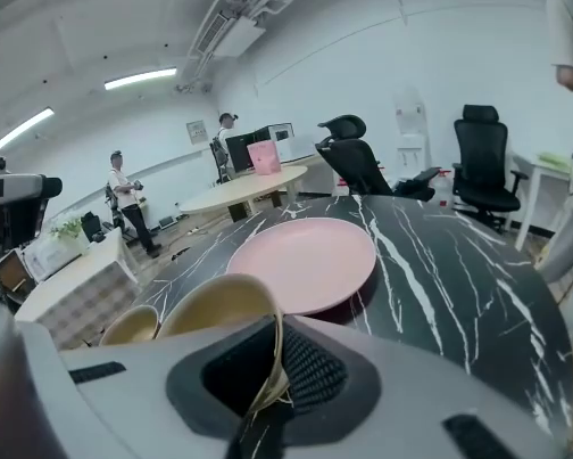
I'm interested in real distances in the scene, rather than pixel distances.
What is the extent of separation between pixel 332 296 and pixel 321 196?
268.3 cm

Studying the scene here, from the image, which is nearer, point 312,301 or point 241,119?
point 312,301

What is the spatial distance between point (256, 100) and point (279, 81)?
68.0cm

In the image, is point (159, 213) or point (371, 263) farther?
point (159, 213)

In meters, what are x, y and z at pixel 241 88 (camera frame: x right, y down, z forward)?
(-0.871, -2.840, 2.828)

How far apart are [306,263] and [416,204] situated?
1.181 feet

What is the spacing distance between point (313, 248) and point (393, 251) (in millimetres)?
147

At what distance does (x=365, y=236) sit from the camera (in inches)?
10.82

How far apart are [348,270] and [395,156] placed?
69.58 inches

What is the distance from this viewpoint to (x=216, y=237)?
0.511 metres

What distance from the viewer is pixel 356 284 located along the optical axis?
0.200 metres

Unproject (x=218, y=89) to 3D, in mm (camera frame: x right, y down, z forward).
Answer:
(-1596, -3402, 3319)

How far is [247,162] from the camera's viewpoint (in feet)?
7.441

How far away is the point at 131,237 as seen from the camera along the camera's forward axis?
10.040ft

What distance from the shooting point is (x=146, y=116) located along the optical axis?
275.2cm

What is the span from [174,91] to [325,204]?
15.895 feet

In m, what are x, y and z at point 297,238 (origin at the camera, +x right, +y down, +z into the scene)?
(0.024, 0.020, 0.371)

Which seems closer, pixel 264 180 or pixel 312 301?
pixel 312 301

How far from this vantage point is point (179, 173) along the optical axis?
3.615m

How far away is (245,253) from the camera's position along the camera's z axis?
0.334 meters

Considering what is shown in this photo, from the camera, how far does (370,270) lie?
207mm

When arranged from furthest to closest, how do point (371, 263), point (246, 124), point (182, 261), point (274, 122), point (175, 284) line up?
point (246, 124)
point (274, 122)
point (182, 261)
point (175, 284)
point (371, 263)

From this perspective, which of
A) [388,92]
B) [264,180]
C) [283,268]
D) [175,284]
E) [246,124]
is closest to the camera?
[283,268]
